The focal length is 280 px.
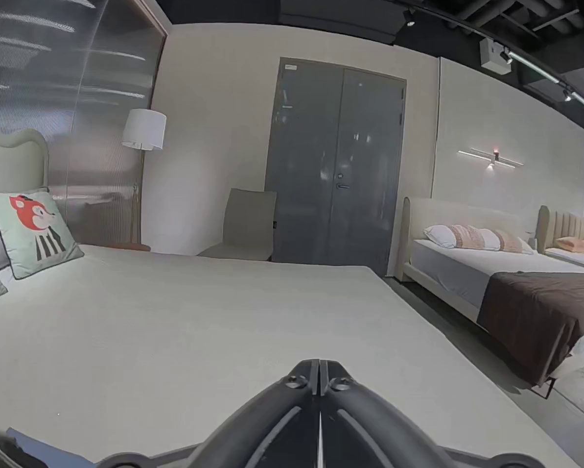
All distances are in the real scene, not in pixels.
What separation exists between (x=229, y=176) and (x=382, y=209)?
66.35 inches

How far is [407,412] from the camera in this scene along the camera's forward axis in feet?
1.27

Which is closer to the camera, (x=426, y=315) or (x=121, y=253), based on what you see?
(x=121, y=253)

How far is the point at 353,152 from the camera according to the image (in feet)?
9.35

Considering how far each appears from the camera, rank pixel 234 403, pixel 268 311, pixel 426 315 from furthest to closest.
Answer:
pixel 426 315
pixel 268 311
pixel 234 403

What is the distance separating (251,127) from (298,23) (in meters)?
1.32

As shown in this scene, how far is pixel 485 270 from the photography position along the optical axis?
60.96 inches

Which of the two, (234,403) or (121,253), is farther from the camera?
(121,253)

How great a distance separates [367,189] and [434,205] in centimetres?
77.6

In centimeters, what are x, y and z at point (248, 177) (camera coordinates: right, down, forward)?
(-45.1, -57.9, 283.2)

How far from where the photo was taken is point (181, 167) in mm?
2753

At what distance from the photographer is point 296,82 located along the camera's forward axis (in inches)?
106.54

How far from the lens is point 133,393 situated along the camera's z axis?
0.39 m

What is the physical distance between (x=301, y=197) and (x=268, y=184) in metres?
0.37

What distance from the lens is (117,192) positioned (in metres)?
2.30

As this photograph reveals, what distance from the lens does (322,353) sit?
587 millimetres

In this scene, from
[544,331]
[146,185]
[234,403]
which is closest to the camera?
[234,403]

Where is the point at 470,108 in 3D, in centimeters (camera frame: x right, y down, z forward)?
(217.8, -161.0, 277.3)

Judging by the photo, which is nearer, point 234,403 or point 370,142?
point 234,403

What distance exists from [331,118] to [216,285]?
239.1cm

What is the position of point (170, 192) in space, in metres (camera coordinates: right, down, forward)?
(-1.290, -0.439, 2.774)

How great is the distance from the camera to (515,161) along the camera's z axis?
289.2 cm

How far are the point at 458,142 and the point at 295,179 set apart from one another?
6.662 ft
